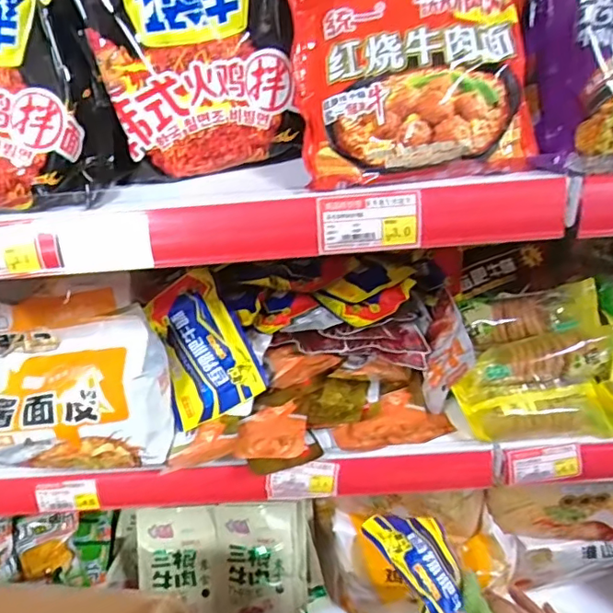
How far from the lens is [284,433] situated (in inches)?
21.39

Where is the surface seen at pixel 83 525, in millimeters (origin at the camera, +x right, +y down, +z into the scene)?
(-345, 338, 795)

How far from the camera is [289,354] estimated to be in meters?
0.62

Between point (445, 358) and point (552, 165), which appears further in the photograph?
point (445, 358)

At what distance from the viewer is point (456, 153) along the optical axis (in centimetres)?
38.4

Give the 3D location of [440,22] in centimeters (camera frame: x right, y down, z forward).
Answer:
(8.8, -18.8, 37.5)

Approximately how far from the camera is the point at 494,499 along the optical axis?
28.63 inches

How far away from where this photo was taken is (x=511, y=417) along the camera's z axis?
553 millimetres

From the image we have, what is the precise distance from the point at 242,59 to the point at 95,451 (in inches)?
14.90

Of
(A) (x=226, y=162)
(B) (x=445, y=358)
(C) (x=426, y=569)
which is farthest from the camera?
(B) (x=445, y=358)

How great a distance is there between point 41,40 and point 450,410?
510 mm

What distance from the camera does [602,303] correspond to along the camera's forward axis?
0.62 metres

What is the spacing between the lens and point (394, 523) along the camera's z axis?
0.49 metres

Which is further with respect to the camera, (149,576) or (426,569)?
(149,576)

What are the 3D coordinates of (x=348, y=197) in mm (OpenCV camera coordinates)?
(29, -78, 393)

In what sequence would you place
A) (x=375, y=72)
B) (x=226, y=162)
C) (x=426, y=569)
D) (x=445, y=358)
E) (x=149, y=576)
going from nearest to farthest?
(x=375, y=72), (x=226, y=162), (x=426, y=569), (x=445, y=358), (x=149, y=576)

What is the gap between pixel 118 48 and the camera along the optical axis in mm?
379

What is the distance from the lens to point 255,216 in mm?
401

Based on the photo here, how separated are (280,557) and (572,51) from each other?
2.201ft

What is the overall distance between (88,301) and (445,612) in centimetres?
47.4

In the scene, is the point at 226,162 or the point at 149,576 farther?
the point at 149,576

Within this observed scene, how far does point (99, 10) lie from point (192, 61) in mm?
70

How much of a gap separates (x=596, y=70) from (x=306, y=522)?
66.0 centimetres
